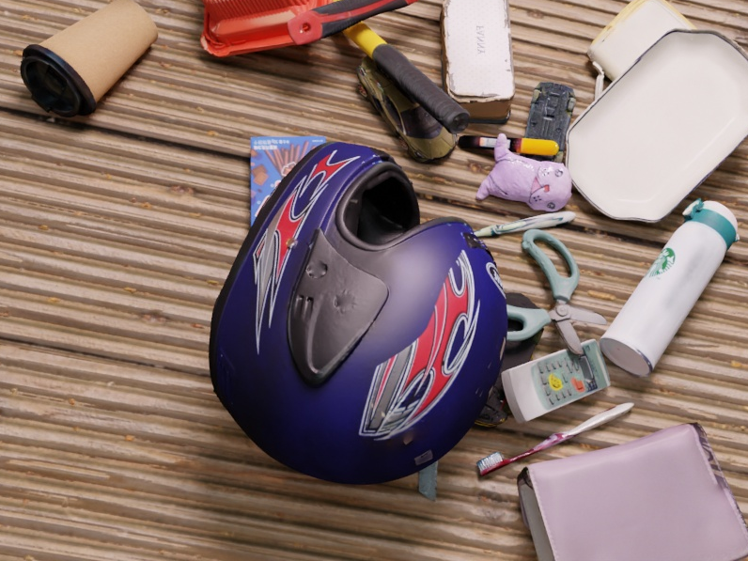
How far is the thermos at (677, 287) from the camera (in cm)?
98.9
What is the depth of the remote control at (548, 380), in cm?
91.7
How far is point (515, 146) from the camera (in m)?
1.025
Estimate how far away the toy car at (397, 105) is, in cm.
103.8
